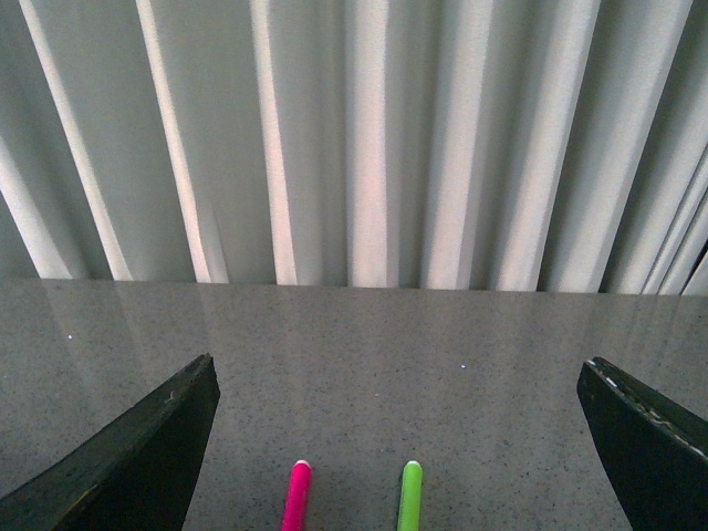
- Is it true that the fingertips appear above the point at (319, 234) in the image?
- No.
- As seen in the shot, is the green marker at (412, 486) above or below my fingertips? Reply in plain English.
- In the shot, the green marker at (412, 486) is below the fingertips.
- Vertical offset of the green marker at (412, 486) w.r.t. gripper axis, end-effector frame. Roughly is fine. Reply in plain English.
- It's 27 cm down.
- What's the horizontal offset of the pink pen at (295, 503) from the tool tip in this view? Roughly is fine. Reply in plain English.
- I'd say 5 cm to the left.
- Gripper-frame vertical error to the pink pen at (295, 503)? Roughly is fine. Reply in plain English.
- Move 27 cm down.
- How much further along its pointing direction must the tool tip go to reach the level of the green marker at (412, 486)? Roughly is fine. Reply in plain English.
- Still 15 cm.
